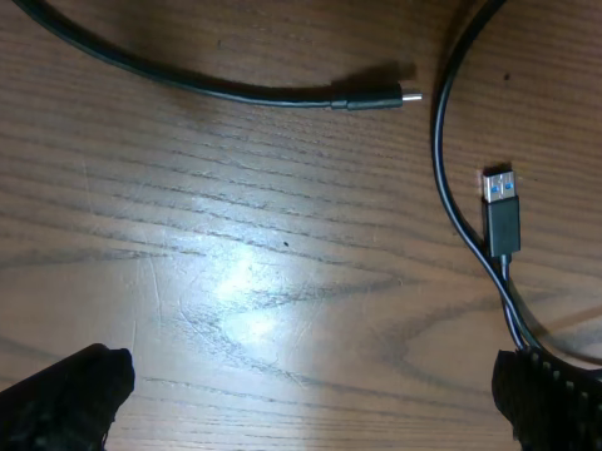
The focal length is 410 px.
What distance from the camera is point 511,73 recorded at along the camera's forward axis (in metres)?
0.155

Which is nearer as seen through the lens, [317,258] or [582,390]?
[582,390]

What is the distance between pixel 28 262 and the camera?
6.82 inches

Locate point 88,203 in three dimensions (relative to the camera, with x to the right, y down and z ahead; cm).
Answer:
(-8.4, -0.9, 16.4)

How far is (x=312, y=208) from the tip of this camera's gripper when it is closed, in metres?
0.088

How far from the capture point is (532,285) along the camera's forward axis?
0.655ft

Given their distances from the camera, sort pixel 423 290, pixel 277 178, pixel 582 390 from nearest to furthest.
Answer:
pixel 582 390 < pixel 277 178 < pixel 423 290

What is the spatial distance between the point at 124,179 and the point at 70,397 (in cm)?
9.9

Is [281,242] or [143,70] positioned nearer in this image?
[143,70]

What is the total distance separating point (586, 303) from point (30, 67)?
27.0 centimetres

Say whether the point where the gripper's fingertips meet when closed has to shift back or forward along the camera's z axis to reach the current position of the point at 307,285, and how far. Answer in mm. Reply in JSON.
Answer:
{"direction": "forward", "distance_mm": 94}

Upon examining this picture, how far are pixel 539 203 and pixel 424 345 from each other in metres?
0.090

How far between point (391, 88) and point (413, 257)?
7.8 cm

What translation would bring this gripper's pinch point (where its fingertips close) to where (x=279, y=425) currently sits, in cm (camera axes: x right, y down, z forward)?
(-1.4, 7.8, 13.2)

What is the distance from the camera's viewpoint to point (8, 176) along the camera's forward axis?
15.7 cm

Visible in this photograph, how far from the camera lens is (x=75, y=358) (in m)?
0.083

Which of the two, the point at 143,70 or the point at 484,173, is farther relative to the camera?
the point at 484,173

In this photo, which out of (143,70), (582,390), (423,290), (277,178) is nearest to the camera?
(582,390)

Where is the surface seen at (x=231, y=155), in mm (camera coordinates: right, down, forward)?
(-27, -27, 161)

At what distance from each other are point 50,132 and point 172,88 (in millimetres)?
48

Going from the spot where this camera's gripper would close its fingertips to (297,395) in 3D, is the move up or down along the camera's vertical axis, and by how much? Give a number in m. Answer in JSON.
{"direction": "down", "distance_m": 0.057}

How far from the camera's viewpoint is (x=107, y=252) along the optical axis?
0.174 meters

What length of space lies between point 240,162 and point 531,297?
0.524ft

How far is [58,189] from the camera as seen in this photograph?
161mm

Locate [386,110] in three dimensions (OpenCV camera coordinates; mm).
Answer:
(34, -45, 158)

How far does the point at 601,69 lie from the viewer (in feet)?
0.516

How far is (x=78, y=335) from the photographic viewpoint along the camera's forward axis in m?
0.191
